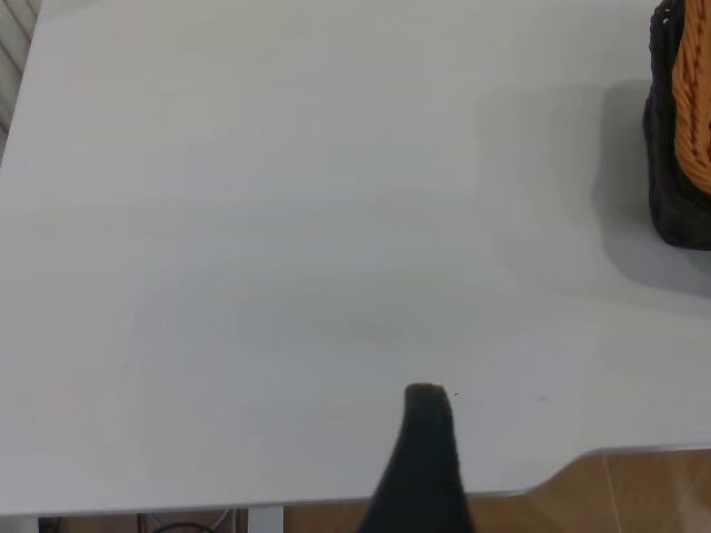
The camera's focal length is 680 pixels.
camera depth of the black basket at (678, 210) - 18.0 in
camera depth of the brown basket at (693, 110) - 17.4 in
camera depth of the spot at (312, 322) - 19.9 in
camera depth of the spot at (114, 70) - 24.3 in
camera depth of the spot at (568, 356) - 19.4 in
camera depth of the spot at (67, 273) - 20.7 in
